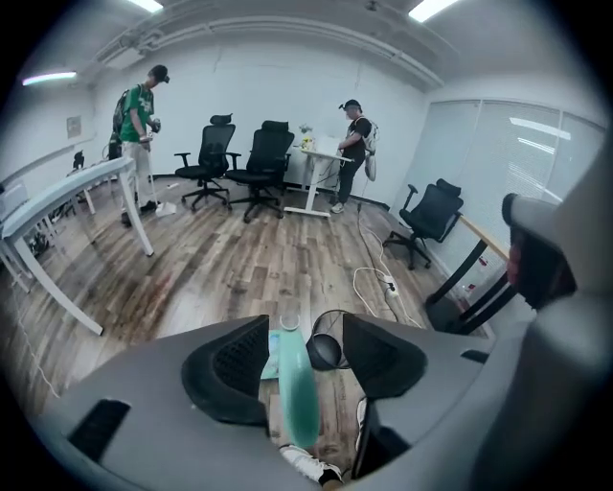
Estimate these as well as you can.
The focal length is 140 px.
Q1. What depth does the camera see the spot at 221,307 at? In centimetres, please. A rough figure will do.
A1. I'd estimate 72 centimetres.

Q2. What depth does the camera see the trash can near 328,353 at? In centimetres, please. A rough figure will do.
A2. I'd estimate 64 centimetres.

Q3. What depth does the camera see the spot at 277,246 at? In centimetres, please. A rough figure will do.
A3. I'd estimate 123 centimetres.

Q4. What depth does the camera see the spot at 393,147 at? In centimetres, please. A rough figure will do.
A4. I'd estimate 218 centimetres.

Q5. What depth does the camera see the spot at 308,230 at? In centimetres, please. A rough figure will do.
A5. I'd estimate 155 centimetres.

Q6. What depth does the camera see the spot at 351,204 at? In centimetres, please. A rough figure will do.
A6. I'd estimate 259 centimetres.

